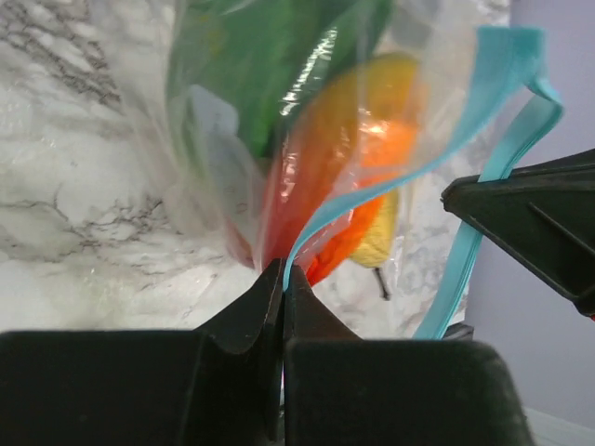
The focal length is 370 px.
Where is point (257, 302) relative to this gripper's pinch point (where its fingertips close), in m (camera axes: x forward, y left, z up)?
(-0.051, 0.005, -0.002)

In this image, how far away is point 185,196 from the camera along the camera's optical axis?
12.81 inches

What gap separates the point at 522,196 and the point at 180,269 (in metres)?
0.273

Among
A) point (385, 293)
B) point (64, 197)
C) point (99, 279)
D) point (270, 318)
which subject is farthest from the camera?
point (385, 293)

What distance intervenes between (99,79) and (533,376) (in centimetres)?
91.8

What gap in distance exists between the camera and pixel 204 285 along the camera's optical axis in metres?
0.351

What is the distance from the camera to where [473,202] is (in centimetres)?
17.3

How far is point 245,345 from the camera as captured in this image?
2.67 inches

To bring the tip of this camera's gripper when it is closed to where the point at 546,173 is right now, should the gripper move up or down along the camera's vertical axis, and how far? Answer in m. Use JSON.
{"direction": "up", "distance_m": 0.044}

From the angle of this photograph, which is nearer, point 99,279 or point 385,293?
point 99,279

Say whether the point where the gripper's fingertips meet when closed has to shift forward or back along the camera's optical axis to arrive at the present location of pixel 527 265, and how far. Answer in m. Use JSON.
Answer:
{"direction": "forward", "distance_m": 0.029}

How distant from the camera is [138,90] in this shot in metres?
0.285

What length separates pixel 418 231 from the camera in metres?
0.628

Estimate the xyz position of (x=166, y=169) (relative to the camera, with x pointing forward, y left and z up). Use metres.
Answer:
(0.310, 0.114, 0.049)

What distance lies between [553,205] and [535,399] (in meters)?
0.797

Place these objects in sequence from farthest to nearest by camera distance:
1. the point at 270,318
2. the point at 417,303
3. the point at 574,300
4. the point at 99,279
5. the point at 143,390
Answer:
the point at 417,303
the point at 99,279
the point at 574,300
the point at 270,318
the point at 143,390

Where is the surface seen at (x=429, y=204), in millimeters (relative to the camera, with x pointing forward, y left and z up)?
(642, -228, 40)

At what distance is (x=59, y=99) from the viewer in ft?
0.821

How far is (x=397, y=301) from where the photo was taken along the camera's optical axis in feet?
2.010

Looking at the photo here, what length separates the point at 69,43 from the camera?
9.84 inches

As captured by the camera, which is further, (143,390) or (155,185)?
(155,185)

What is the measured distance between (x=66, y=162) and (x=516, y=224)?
28.8cm

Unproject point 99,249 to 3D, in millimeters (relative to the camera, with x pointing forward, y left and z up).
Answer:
(282, 156, -17)

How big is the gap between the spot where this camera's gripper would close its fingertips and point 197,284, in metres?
0.220

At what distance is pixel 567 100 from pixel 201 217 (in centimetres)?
78.3

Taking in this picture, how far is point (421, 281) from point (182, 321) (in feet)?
1.515
